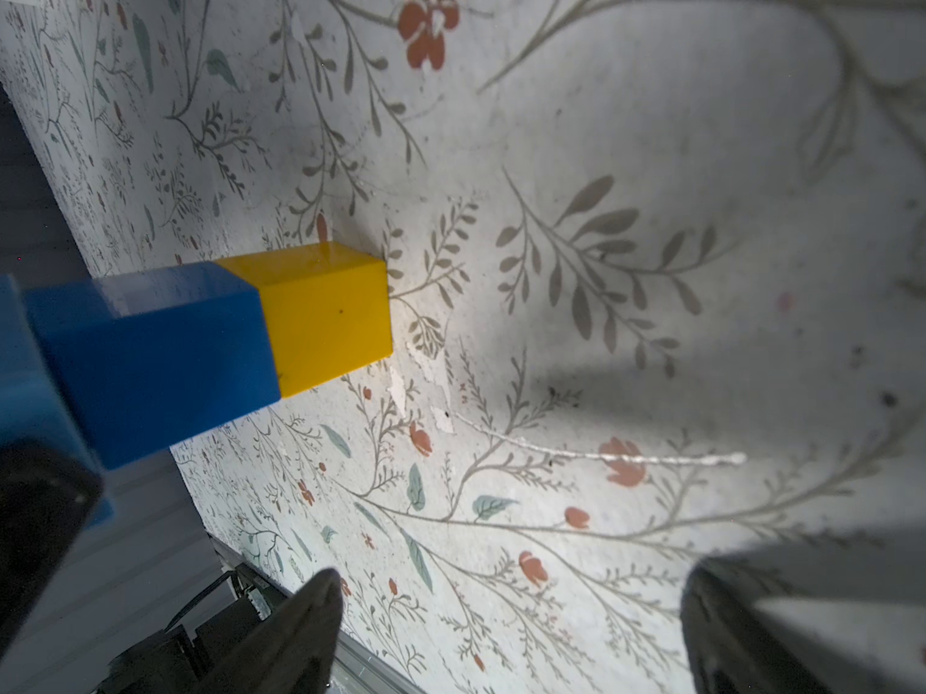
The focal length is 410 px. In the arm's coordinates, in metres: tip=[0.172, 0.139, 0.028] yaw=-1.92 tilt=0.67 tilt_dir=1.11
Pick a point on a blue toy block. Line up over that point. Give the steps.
Blue toy block: pixel (154, 343)
Spot straight below the gripper: (576, 525)
Error right in the image ≈ -0.076 m
Error up in the image ≈ 0.050 m
Image right, in the arm's axes = (cos(yaw), sin(yaw)) = (cos(-1.92), sin(-1.92)) = (-0.342, -0.940)
Image up, in the arm's axes = (-sin(yaw), cos(yaw)) = (0.940, -0.342)
Move = error right × image right + error up × image up = -0.076 × (-0.342, -0.940) + 0.050 × (0.940, -0.342) = (0.073, 0.054) m
New position = tip + move = (0.172, 0.139) + (0.073, 0.054) = (0.245, 0.193) m
Length of the move = √(0.073² + 0.054²) = 0.091 m
Lined up before the move (within 0.02 m)? 0.091 ≥ 0.02, so no
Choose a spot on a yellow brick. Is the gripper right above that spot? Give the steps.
Yellow brick: pixel (321, 285)
Spot straight below the gripper: (576, 525)
Error right in the image ≈ -0.074 m
Error up in the image ≈ 0.056 m
Image right, in the arm's axes = (cos(yaw), sin(yaw)) = (cos(-1.92), sin(-1.92)) = (-0.342, -0.940)
Image up, in the arm's axes = (-sin(yaw), cos(yaw)) = (0.940, -0.342)
Move = error right × image right + error up × image up = -0.074 × (-0.342, -0.940) + 0.056 × (0.940, -0.342) = (0.078, 0.050) m
New position = tip + move = (0.172, 0.139) + (0.078, 0.050) = (0.250, 0.189) m
Length of the move = √(0.078² + 0.050²) = 0.093 m
Lined up (within 0.02 m)? 0.093 ≥ 0.02, so no
